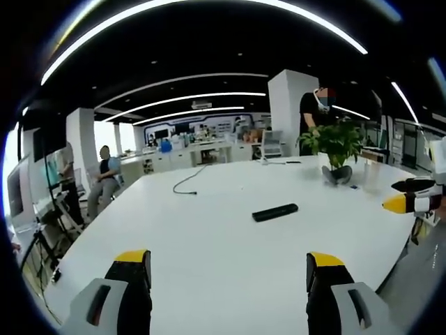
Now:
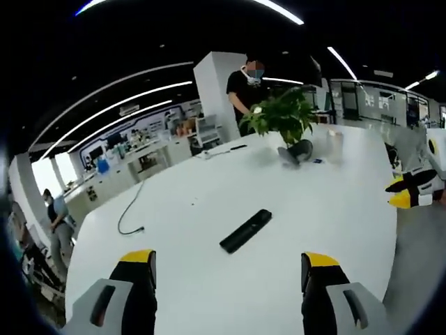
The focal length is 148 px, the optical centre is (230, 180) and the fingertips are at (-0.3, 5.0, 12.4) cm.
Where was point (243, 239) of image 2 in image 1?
[271, 216]
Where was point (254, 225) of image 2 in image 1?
[283, 210]
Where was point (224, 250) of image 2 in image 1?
[254, 219]
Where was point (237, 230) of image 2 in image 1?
[269, 210]
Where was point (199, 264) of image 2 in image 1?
[231, 222]
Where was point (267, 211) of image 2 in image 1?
[296, 205]
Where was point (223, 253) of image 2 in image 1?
[252, 220]
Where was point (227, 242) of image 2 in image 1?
[258, 214]
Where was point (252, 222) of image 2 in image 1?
[282, 209]
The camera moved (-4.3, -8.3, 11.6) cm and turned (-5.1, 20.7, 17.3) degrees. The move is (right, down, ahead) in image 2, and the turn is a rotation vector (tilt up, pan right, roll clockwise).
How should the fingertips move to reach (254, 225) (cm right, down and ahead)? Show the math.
Match in image 1: (283, 210)
Lens distortion: small
With the camera's turn undone = (283, 210) rotated by (5.1, -20.7, -17.3) degrees = (232, 187)
Disparity in y = 187 - 225 = -38 px
Pixels from centre = 187 - 180 = 7 px
Depth = (focal length * move down - pixels from centre * move ahead) / disparity = (148 * (-8.3) - 7 * 11.6) / (-38) = (-1228.4 - 81.2) / (-38) = -1309.6 / (-38) = 34.5 cm
Right of the camera ~ 5.6 cm
Down from the camera ~ 10.8 cm
Offset = (right, down, depth) - fingertips = (5.6, 10.8, 34.5) - (-0.3, 5.0, 12.4) = (5.9, 5.8, 22.1) cm
Between the fingers? no
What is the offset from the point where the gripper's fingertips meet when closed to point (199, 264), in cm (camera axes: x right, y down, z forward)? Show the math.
Match in image 1: (231, 222)
Lens distortion: too large to triangulate
Depth by eye ~ 28.3 cm
Right of the camera ~ -6.9 cm
Down from the camera ~ 18.4 cm
Offset = (right, down, depth) - fingertips = (-6.9, 18.4, 28.3) - (-0.3, 5.0, 12.4) = (-6.6, 13.4, 15.9) cm
Between the fingers? no
